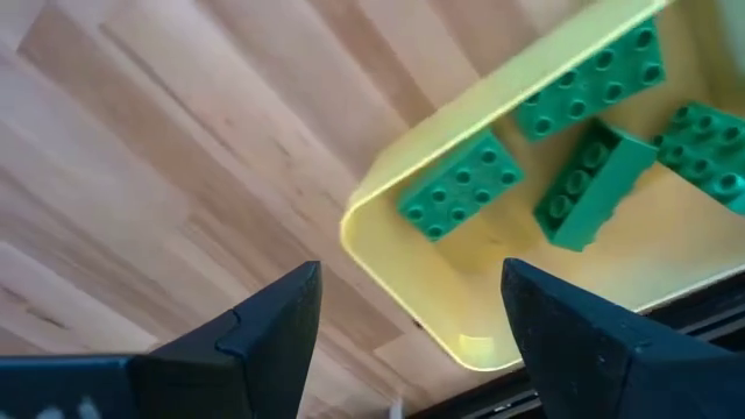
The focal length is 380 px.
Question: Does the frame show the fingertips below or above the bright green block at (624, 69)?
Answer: below

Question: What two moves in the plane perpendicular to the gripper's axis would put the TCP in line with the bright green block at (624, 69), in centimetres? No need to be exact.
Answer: 10 cm to the right; 6 cm up

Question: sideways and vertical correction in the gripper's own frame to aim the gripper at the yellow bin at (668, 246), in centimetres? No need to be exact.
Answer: 14 cm to the right; 3 cm down

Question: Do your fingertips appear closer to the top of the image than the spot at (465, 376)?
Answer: yes

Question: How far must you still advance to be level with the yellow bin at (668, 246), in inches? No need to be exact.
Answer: 3 in

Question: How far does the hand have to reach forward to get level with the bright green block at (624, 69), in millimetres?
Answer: 80 mm

